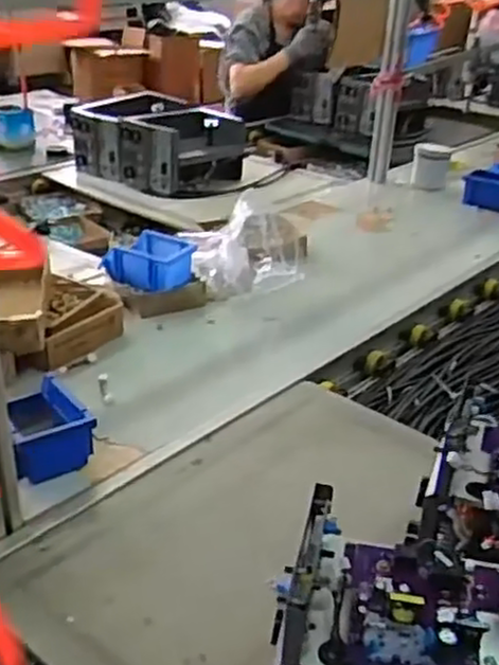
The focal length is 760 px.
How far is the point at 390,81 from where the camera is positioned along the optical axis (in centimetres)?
196.1

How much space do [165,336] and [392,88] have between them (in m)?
1.02

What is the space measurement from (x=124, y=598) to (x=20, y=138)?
1.78m

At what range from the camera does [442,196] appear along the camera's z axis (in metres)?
2.03

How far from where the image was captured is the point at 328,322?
1.54 meters

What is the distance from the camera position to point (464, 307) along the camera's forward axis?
1.49 m

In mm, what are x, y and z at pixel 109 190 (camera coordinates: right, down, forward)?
(-355, -358, 1983)

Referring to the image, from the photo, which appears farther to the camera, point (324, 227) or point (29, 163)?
point (29, 163)

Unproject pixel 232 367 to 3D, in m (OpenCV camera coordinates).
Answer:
(-0.030, 0.063, 1.342)

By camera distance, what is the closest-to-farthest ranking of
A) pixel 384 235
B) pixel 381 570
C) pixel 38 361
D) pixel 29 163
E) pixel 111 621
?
pixel 381 570
pixel 111 621
pixel 38 361
pixel 384 235
pixel 29 163

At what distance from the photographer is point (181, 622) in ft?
2.44

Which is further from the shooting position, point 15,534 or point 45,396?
point 45,396

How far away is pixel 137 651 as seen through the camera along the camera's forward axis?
71.8 centimetres

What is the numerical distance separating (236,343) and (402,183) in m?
0.93

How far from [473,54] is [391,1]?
76.6cm

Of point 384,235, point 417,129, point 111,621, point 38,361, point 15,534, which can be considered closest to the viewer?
point 111,621

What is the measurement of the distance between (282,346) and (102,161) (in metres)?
0.90

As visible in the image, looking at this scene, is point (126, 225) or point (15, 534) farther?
point (126, 225)

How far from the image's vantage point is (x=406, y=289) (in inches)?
66.14

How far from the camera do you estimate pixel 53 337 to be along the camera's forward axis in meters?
1.16

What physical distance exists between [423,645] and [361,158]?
2.02 m

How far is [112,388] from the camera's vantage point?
1136 millimetres

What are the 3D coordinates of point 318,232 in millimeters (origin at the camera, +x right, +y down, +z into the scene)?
(169, -243, 1902)
